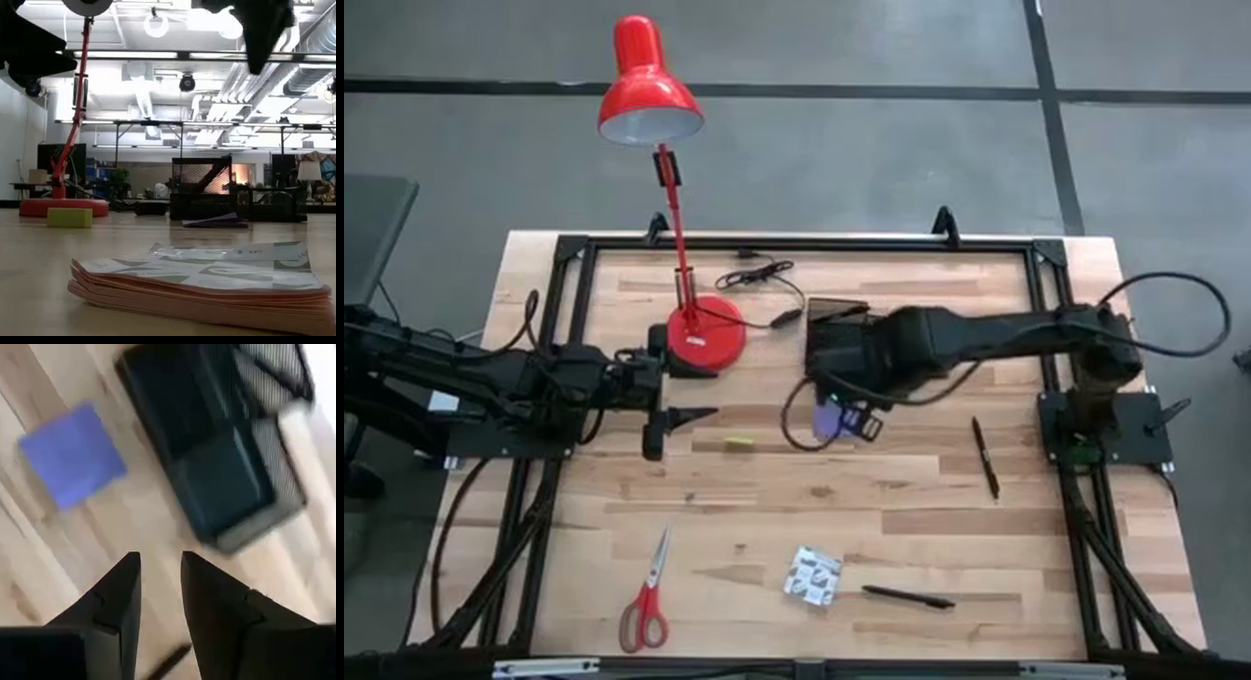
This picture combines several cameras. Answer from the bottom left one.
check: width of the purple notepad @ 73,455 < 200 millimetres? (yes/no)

yes

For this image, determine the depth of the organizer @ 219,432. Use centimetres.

roughly 31.4 centimetres

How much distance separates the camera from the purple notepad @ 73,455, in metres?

roughly 0.286 metres

